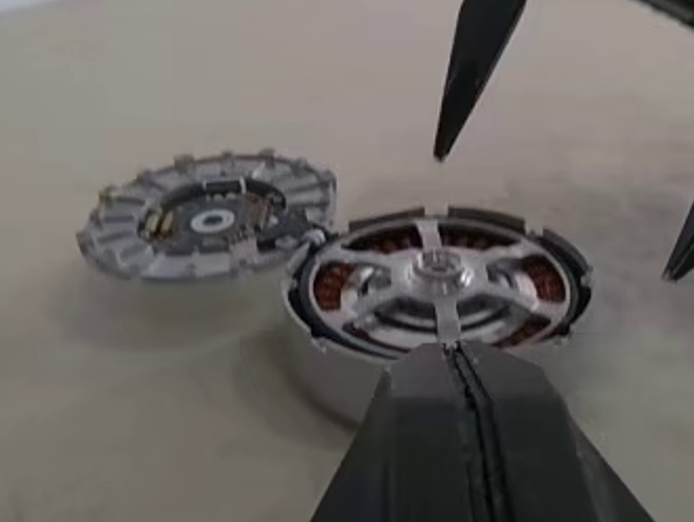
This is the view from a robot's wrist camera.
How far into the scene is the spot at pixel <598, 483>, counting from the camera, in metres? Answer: About 0.07 metres
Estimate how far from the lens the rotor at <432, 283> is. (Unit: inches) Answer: About 10 inches
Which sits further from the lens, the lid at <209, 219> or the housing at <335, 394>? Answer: The lid
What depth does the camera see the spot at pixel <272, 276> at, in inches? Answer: About 12 inches
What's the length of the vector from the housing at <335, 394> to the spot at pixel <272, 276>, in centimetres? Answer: About 9 centimetres
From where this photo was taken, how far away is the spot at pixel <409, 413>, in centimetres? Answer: About 7 centimetres
